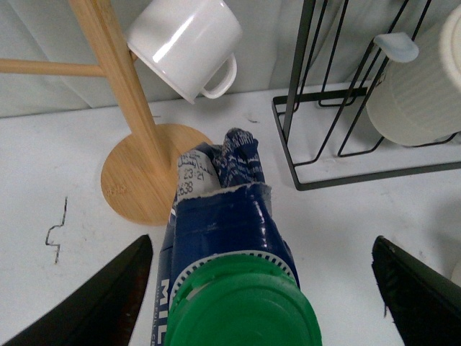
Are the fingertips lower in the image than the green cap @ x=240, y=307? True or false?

False.

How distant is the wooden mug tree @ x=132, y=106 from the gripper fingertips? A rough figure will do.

The wooden mug tree @ x=132, y=106 is 16 cm away.

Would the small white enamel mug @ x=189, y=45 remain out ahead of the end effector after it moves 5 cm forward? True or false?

true

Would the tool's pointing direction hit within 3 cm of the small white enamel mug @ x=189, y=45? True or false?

false

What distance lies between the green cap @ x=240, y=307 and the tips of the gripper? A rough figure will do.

The fingertips are 5 cm from the green cap @ x=240, y=307.

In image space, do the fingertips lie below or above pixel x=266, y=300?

In the picture, the fingertips are above pixel x=266, y=300.

